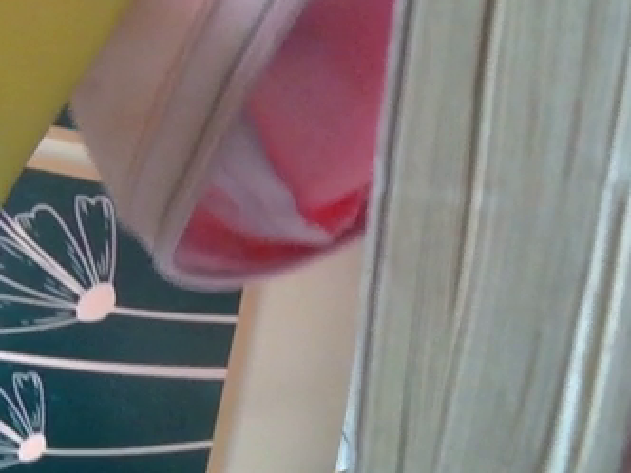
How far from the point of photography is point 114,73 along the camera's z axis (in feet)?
0.377

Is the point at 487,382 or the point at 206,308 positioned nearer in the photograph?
the point at 487,382

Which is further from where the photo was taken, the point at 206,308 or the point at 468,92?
the point at 206,308

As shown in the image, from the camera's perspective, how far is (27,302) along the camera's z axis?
0.737 m

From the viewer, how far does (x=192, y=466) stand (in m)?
0.762

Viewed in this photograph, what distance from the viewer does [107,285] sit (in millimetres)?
747

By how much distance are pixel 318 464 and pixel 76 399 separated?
0.243m

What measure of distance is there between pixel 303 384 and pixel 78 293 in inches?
9.19

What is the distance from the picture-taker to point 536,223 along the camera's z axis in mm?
52

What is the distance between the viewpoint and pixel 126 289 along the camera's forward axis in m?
0.749

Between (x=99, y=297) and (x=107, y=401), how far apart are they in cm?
10.1

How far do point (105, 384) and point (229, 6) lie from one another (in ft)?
2.291

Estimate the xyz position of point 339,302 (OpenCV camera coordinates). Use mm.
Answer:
(26, 67, 765)

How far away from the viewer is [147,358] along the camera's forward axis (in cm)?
75.3

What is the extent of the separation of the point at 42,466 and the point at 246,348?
0.217 metres

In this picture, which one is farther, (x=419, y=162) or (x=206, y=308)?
(x=206, y=308)

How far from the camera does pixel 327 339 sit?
767 millimetres

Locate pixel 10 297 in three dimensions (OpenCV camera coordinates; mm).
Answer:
(-282, 57, 735)

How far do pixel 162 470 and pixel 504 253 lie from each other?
0.759 metres

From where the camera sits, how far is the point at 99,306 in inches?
29.37

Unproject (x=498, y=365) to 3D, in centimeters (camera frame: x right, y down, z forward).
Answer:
(1.3, 0.9, 5.3)
